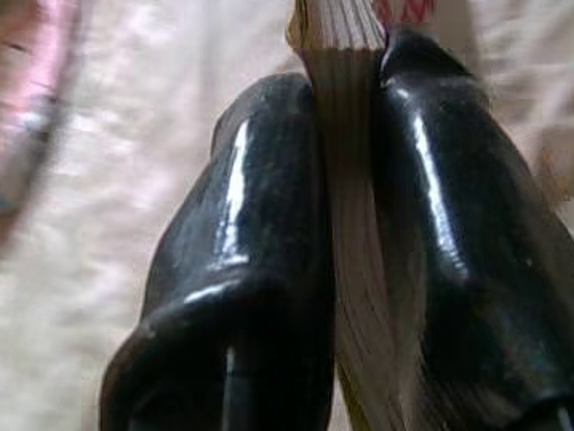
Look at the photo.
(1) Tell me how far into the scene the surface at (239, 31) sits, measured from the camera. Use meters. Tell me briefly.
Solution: Along the camera's viewing axis, the surface at (239, 31) is 0.645 meters out.
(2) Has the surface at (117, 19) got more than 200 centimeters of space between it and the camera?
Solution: No
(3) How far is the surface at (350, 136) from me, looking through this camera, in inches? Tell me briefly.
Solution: From the lens, the surface at (350, 136) is about 3.2 inches away.
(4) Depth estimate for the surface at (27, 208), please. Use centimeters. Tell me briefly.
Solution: The distance between the lens and the surface at (27, 208) is 87.4 centimeters.
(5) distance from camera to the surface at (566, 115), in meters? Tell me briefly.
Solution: Looking through the camera, the surface at (566, 115) is about 0.317 meters away.
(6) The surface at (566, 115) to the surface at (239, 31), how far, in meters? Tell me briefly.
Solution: The 3D distance between the surface at (566, 115) and the surface at (239, 31) comes to 0.406 meters.
